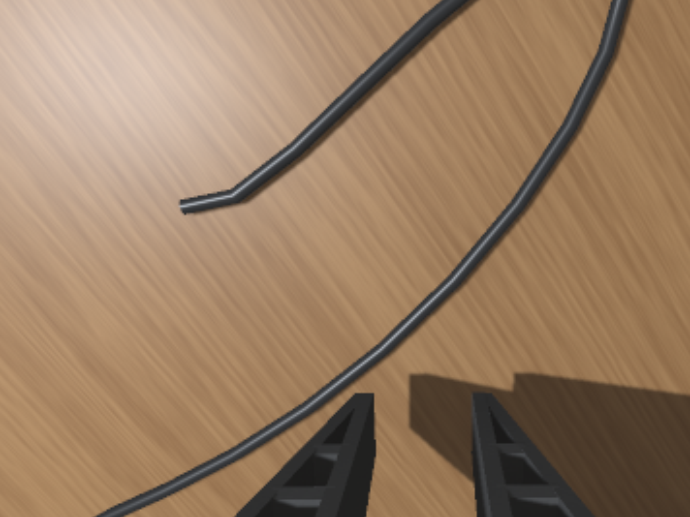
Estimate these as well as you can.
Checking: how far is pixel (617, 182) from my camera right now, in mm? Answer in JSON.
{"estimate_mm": 119}
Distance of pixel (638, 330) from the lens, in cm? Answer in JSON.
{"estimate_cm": 12.6}
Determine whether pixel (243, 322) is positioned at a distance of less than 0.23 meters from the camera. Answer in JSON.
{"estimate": true}
